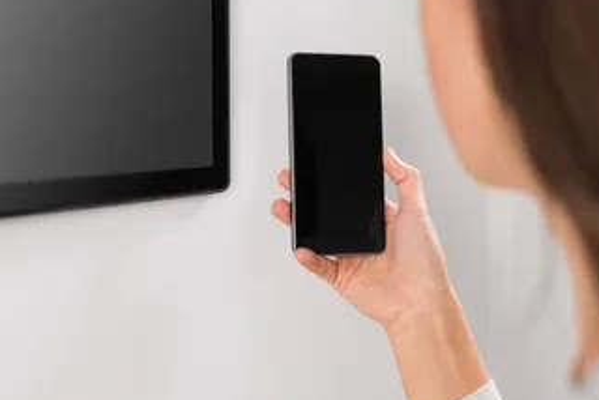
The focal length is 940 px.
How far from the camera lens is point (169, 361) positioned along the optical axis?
0.91 metres

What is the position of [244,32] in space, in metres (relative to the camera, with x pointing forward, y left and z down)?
(0.95, 0.06, -0.17)

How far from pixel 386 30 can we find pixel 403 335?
15.1 inches

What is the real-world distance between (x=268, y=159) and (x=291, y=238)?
0.10 meters

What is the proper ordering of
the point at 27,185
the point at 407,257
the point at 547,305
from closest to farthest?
the point at 27,185, the point at 407,257, the point at 547,305

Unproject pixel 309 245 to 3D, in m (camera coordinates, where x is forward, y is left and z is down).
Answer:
(0.89, -0.01, 0.04)

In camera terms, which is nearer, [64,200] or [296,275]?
[64,200]

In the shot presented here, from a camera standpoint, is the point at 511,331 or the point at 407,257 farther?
the point at 511,331

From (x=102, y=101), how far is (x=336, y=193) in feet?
0.78

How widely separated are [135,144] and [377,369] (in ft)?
1.46

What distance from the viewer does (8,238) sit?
0.78 meters

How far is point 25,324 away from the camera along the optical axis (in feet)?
2.61

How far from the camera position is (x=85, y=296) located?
84cm

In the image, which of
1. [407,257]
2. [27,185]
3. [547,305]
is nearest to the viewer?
[27,185]

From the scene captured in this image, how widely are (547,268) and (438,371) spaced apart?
1.44 feet

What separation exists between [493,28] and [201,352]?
53 centimetres

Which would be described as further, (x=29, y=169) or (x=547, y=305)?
(x=547, y=305)

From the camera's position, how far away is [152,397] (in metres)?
0.90

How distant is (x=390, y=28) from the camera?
1.11m

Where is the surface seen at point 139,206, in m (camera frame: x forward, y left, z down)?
(0.88, 0.15, 0.01)

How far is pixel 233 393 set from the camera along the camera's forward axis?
978 mm

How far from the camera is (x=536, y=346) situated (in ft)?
4.24

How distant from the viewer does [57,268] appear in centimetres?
81
